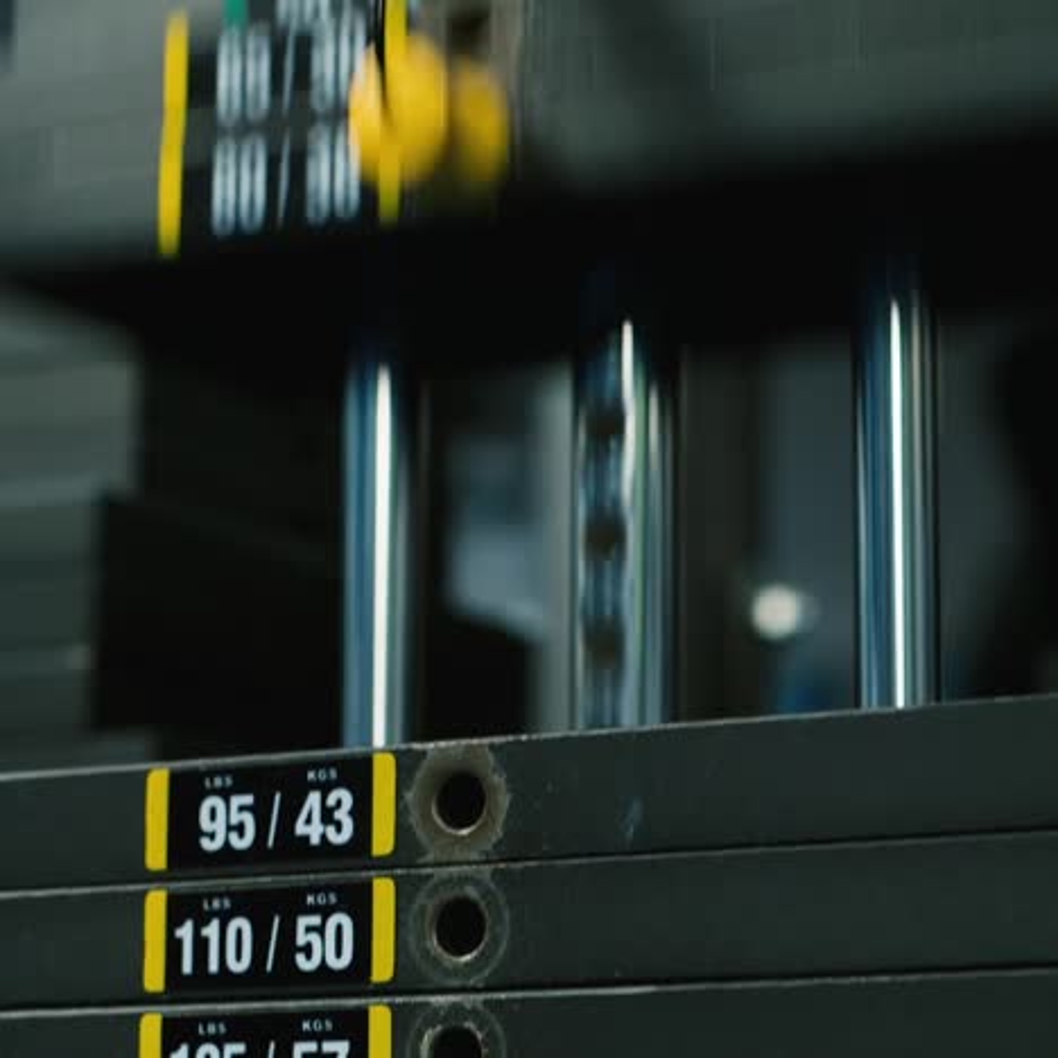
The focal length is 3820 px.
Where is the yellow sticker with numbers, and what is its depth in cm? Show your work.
Location: (272, 814)
Edge pixels: (145, 824), (396, 803)
Apparent size = √((396 − 145)² + (824 − 803)²) = 252 px
Physical size ≈ 5.1 cm
Distance from the camera = focal length × physical size / apparent size = 3820 × 5.1 / 252 = 77.3 cm
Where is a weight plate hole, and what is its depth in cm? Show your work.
Location: (460, 803)
Edge pixels: (455, 833), (466, 772)
Apparent size = √((466 − 455)² + (833 − 772)²) = 62 px
Physical size ≈ 1.2 cm
Distance from the camera = focal length × physical size / apparent size = 3820 × 1.2 / 62 = 73.9 cm
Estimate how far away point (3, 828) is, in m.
0.796
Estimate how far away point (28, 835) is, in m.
0.792
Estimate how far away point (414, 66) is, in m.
0.788
